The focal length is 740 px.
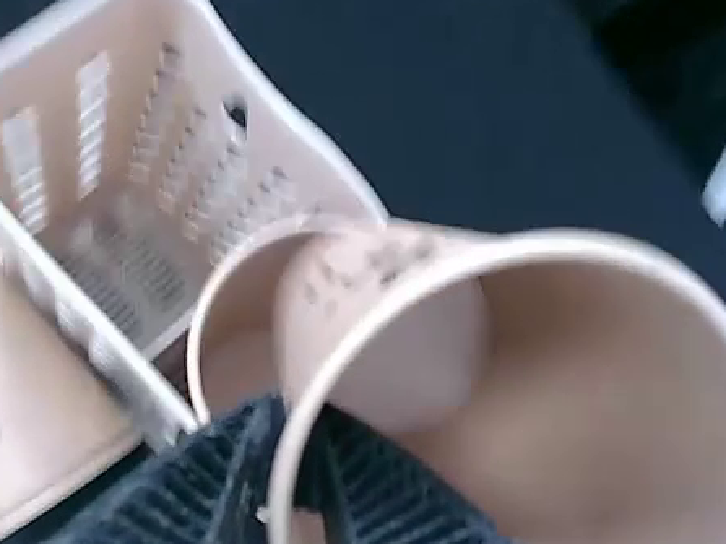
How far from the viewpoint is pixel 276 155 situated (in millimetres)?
223

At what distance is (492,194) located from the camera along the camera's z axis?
0.401 meters

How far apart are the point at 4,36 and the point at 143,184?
89 mm

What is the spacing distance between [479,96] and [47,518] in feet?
0.972

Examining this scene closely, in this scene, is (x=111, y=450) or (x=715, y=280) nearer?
(x=111, y=450)

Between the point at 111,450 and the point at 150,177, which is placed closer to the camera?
the point at 111,450

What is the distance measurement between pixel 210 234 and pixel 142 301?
0.142 ft

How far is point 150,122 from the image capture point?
269 millimetres

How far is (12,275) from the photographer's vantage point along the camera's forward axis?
0.249 m

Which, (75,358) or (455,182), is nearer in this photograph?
(75,358)

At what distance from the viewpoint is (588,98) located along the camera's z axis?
43.7cm

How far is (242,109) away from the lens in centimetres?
22.1

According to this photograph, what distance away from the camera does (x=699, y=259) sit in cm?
45.1

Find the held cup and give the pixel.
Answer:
(553,401)

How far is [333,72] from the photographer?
0.375 m

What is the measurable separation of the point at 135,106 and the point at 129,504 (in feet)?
0.625

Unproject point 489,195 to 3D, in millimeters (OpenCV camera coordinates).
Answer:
(68, -41, 400)

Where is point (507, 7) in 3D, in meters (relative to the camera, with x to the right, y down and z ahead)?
(0.081, -0.149, 0.424)
